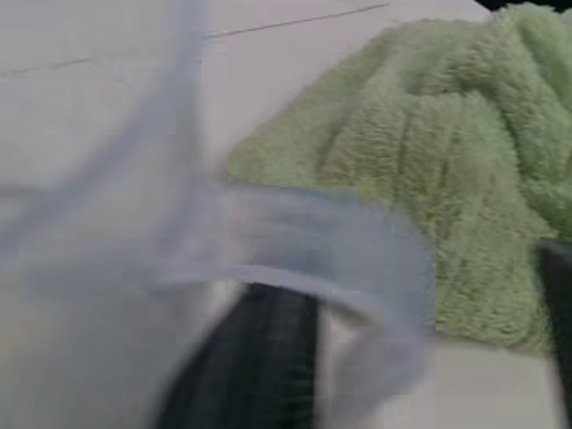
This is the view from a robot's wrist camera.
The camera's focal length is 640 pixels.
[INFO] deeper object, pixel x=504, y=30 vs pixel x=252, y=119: pixel x=252, y=119
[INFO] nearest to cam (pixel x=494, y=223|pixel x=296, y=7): pixel x=494, y=223
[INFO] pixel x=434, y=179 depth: 0.161 m
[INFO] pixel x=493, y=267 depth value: 0.156 m
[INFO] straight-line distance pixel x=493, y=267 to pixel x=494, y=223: 0.011 m
